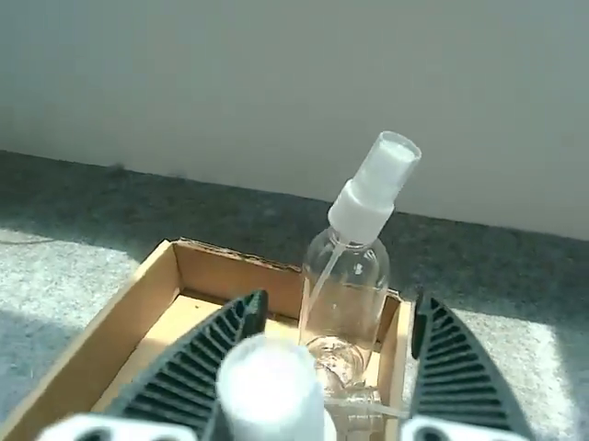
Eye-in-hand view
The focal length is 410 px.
estimated depth of the spot at pixel 346,152	35 centimetres.
estimated depth of the spot at pixel 130,83	35 centimetres.
estimated depth of the spot at pixel 311,303	20 centimetres.
estimated depth of the spot at pixel 246,194	38 centimetres.
estimated depth of the spot at pixel 375,241	18 centimetres.
estimated depth of the spot at pixel 286,285	26 centimetres.
